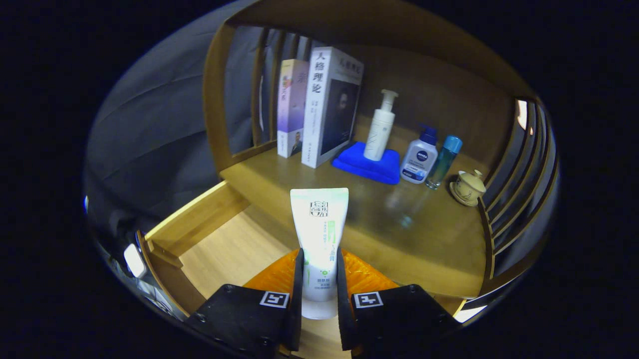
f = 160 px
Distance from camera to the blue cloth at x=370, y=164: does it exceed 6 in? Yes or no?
yes
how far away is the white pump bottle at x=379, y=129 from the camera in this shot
~11.2 in
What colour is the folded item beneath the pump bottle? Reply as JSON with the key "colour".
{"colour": "blue"}
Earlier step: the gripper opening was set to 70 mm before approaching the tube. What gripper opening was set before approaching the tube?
The gripper opening was set to 70 mm.
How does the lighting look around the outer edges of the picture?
Very dark, almost black
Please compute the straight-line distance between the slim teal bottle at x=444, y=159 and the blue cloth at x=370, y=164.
~6.1 in
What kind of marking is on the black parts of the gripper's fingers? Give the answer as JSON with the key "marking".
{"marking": "black and white square fiducial-style tags"}
